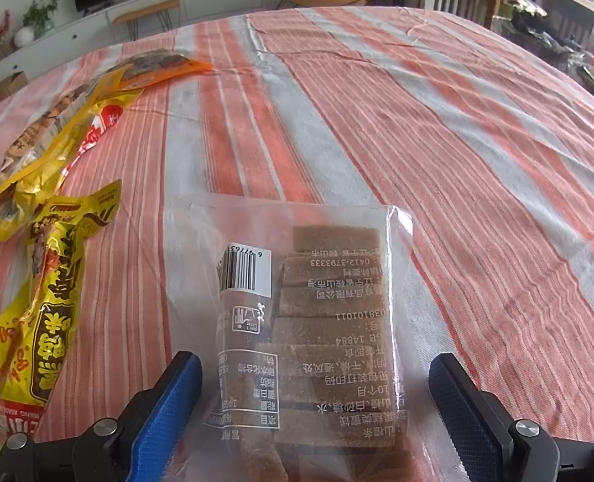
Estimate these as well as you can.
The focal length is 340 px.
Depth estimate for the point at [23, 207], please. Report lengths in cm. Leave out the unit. 16.6
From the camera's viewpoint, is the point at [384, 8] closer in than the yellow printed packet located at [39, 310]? no
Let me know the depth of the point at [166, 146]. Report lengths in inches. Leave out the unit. 8.6
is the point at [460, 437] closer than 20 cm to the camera yes
